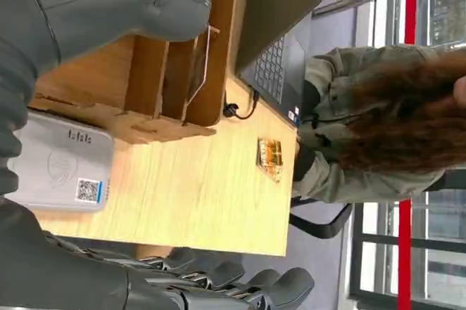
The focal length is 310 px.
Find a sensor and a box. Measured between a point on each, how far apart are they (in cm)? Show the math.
Sensor: pixel (63, 172), depth ≈ 27.6 cm
Box: pixel (160, 78), depth ≈ 26.8 cm
Gap in the image plane ≈ 12.2 cm
Depth gap = 27.6 - 26.8 = 0.8 cm
Total distance = √(gap in the image plane² + depth gap²) = √(12.2² + 0.8²) = 12.2 cm
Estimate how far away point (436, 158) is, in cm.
73.4
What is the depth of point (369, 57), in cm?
84.7
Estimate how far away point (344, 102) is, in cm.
84.7
